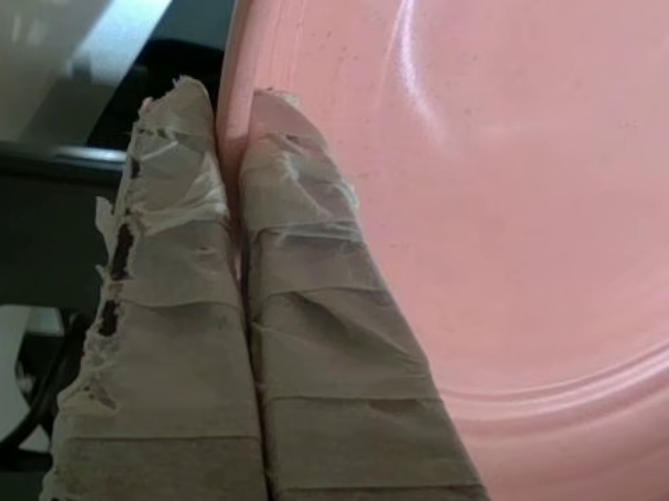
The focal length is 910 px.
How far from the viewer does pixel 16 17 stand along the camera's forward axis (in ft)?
1.391

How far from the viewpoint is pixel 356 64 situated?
15.1 centimetres

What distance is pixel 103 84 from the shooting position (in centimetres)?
45.5

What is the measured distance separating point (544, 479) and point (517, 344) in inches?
1.08

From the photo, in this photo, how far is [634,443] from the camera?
0.208 meters

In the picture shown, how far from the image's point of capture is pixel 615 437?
0.208 metres

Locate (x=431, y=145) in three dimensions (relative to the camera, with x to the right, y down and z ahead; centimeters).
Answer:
(1.7, -1.9, 16.9)

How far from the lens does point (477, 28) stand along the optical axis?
161 mm

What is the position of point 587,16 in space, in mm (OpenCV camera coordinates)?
(44, -43, 171)

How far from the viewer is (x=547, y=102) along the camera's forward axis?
0.177m

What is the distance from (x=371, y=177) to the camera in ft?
0.539

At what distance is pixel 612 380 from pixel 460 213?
0.192 ft

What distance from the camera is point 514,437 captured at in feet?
0.667

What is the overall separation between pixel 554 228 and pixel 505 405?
0.128 feet

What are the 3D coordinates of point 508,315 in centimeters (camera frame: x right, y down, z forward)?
(3.4, 1.2, 19.6)

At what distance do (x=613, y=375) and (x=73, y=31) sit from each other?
0.322 metres
